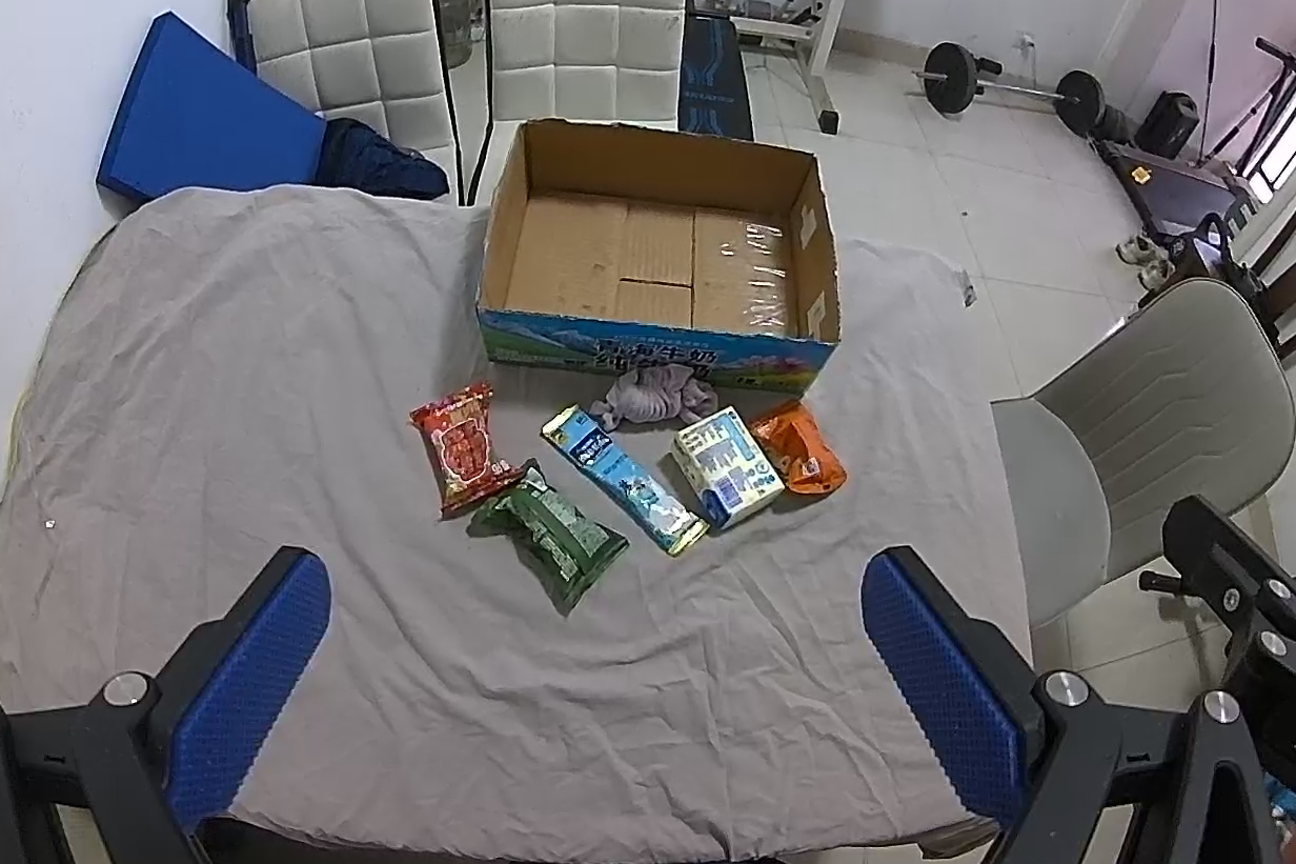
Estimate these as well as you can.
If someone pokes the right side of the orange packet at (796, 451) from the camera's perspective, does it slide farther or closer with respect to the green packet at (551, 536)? closer
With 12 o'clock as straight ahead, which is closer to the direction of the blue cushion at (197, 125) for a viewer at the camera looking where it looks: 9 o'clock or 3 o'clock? 9 o'clock
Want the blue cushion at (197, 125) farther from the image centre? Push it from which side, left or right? right
